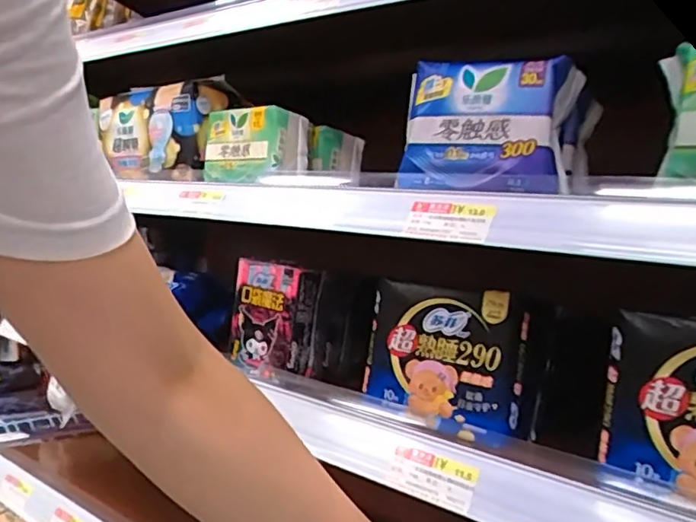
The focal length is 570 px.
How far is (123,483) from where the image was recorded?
90.0cm

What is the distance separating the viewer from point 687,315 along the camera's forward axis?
347 mm

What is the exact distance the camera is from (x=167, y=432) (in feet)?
1.050

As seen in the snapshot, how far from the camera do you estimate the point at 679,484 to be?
1.090 ft

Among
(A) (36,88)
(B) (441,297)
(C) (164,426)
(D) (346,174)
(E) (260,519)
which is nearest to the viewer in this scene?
(A) (36,88)

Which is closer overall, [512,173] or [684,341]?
[684,341]

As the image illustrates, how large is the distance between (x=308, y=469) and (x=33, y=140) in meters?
0.250

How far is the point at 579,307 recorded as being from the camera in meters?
0.410

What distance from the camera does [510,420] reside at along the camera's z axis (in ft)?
1.381

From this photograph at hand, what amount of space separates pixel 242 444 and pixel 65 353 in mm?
115

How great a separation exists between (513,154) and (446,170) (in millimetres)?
51

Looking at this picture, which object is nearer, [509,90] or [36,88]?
[36,88]

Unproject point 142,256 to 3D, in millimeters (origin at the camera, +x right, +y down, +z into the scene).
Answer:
(-110, -2, 308)

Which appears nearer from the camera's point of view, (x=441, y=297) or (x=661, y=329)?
(x=661, y=329)

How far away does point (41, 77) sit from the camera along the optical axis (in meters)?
0.243

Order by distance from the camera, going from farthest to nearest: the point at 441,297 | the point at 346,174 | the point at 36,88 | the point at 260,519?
the point at 346,174
the point at 441,297
the point at 260,519
the point at 36,88

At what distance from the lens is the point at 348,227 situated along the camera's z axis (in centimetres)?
44.8

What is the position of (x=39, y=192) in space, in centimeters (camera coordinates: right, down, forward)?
(-13.5, -3.0, 25.2)

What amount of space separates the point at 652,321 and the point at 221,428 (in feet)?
0.887

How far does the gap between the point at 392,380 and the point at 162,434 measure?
0.649ft

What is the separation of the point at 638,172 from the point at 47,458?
0.899 metres

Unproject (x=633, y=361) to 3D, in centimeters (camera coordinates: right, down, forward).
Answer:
(17.6, 6.2, 35.4)

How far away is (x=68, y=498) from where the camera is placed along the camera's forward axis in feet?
2.215
